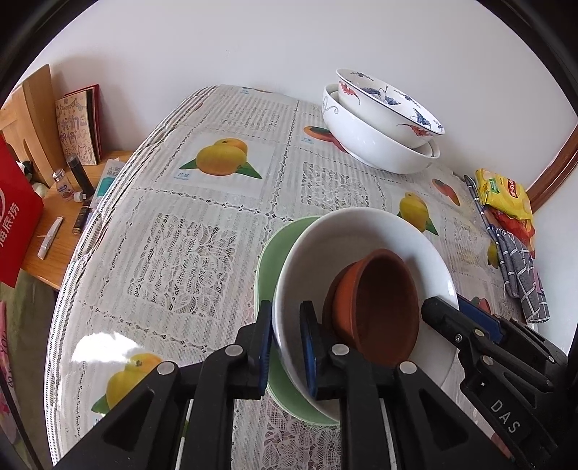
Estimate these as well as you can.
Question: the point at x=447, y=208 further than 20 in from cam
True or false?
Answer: False

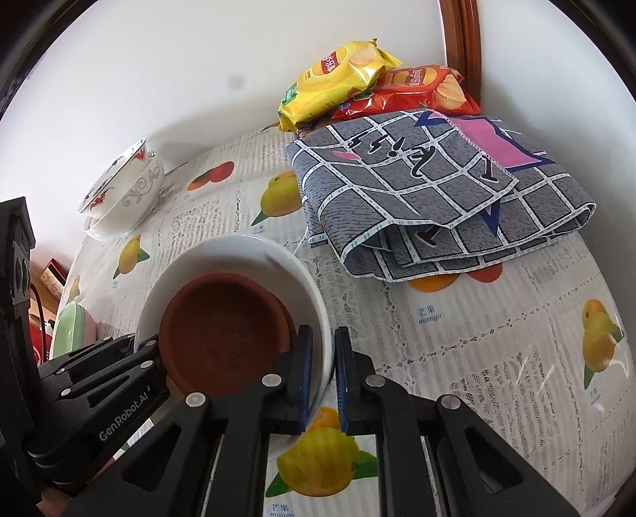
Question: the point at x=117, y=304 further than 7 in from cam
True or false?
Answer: True

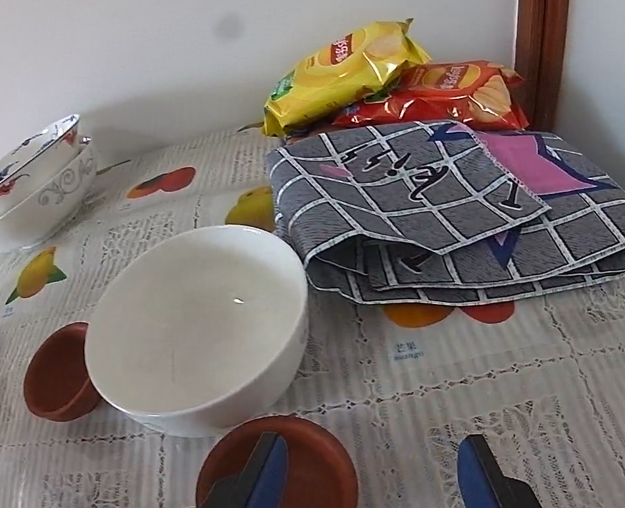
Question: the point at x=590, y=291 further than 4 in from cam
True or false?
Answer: True

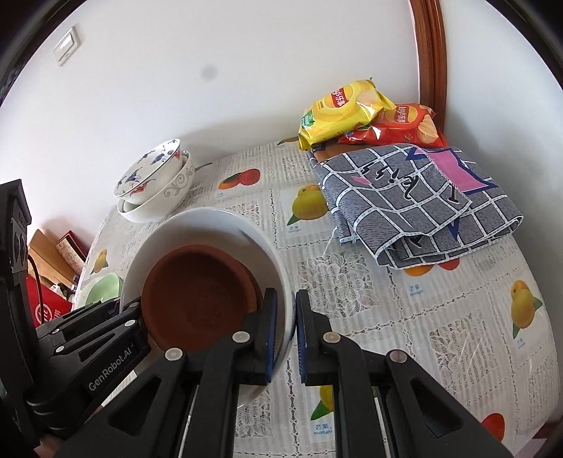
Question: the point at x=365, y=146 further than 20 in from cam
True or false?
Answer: False

